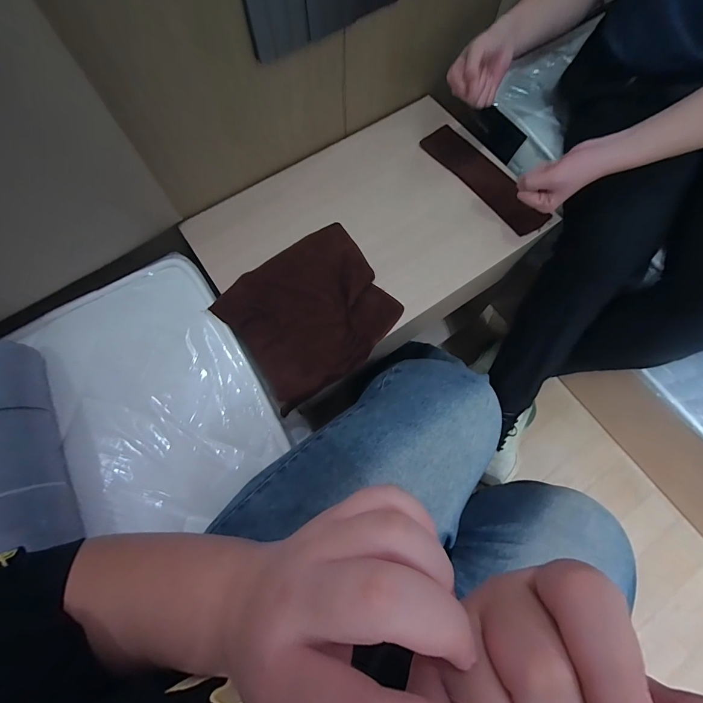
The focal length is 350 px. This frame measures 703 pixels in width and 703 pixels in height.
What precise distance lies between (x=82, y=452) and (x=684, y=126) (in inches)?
38.83

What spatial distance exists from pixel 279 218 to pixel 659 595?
1326 mm

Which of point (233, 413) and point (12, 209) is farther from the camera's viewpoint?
point (233, 413)

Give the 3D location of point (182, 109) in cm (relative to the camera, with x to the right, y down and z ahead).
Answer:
(-24.7, -35.4, 50.9)

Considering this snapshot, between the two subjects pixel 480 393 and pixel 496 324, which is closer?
pixel 480 393

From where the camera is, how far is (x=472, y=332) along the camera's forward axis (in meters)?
1.12

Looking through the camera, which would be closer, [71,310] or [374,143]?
[71,310]

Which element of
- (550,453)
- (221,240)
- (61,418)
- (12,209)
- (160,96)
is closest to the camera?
(12,209)

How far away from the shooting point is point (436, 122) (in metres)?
0.72

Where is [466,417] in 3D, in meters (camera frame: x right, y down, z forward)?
(0.146, 0.084, 0.442)

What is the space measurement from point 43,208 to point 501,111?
861 mm

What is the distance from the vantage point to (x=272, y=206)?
0.67 metres

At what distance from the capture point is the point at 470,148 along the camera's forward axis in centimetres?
70.1

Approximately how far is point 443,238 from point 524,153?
13.42 inches

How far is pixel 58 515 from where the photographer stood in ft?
1.54

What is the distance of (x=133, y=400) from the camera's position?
1.811 feet

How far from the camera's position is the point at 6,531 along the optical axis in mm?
423

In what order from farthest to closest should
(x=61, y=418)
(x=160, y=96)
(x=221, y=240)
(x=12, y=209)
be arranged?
(x=221, y=240), (x=61, y=418), (x=160, y=96), (x=12, y=209)

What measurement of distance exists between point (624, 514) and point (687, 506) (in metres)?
0.20

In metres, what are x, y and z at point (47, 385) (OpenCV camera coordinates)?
(-0.466, 0.052, 0.534)

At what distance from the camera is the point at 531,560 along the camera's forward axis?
1.453ft

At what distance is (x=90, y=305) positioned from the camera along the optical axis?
58.5 centimetres

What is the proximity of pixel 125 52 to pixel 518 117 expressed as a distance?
74.4 centimetres
